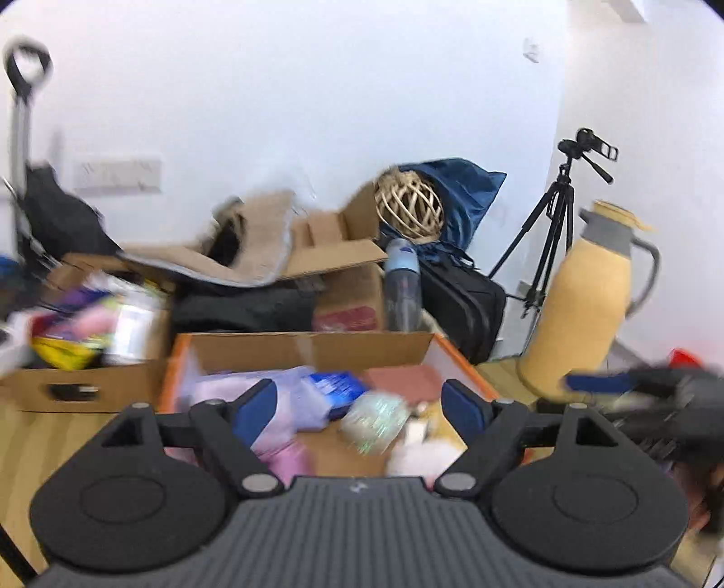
For the log: distance between the spot at pixel <532, 257> and the blue cloth at pixel <466, 181>? Tell me briefly.
Looks like 25.1 in.

If you measured straight from the woven rattan ball at pixel <410, 206> to the black bag at pixel <462, 303> with a ruler, what would you get? Tell me briefly.
Approximately 15.0 in.

Camera-to-woven rattan ball at pixel <410, 206> range? Tell me briefly.
Somewhere near 32.5 in.

What is the distance between the spot at pixel <254, 111> and the blue cap at pixel <402, 258>, measured point to point? Tell me briefly.
Estimated: 20.8 in.

what depth is the tall yellow thermos jug at pixel <584, 308> at
Tell me briefly.
Roughly 16.0 in from the viewpoint.

How far is the tall yellow thermos jug at pixel <584, 308> away from the spot at pixel <297, 23>? Tell me briefly.
Looks like 35.4 in.

